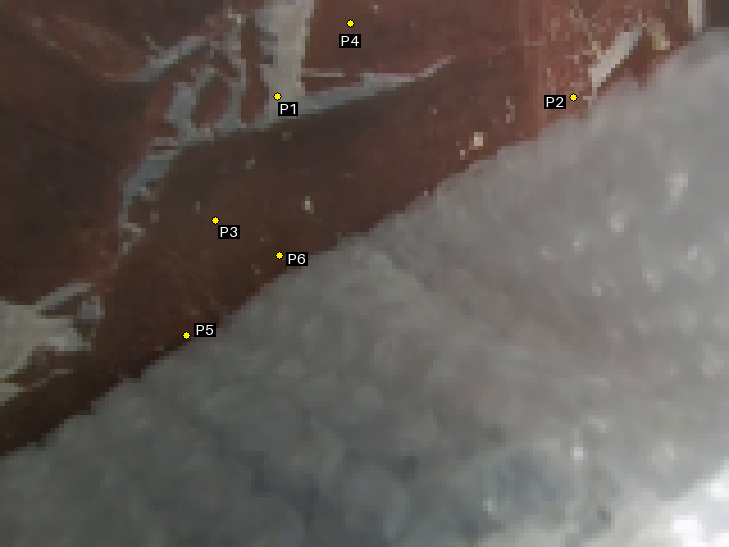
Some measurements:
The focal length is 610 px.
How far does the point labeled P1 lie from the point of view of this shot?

around 138 millimeters

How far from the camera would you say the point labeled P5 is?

around 132 millimeters

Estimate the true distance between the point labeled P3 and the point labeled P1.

around 29 millimeters

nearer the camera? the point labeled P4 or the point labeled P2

the point labeled P4

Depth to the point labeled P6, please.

around 142 millimeters

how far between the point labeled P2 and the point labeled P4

around 86 millimeters

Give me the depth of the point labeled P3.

around 133 millimeters

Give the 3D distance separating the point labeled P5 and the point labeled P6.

around 26 millimeters

